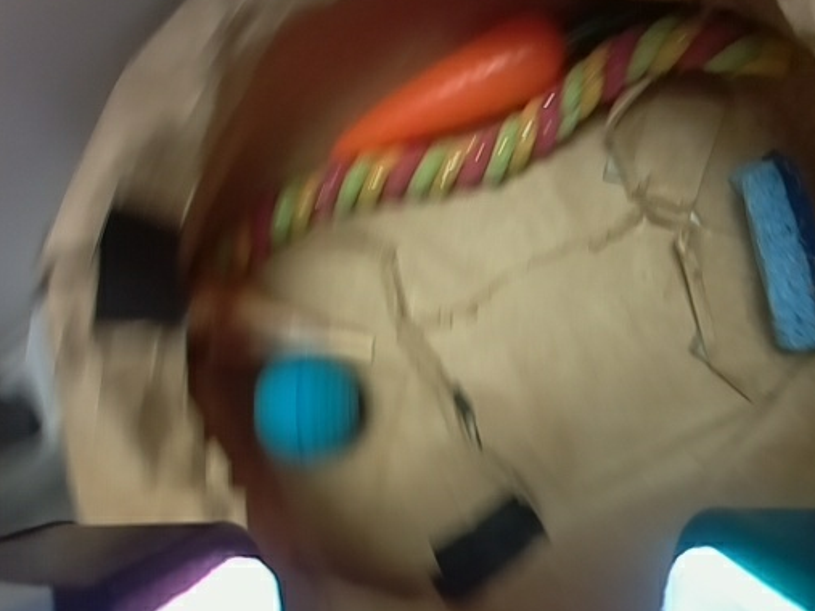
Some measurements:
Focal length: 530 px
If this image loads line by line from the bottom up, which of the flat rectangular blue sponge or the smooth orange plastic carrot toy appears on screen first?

The flat rectangular blue sponge

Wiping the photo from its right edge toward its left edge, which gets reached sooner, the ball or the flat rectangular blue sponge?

The flat rectangular blue sponge

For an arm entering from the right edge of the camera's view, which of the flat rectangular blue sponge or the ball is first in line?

The flat rectangular blue sponge

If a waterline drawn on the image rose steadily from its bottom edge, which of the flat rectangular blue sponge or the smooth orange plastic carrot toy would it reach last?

The smooth orange plastic carrot toy

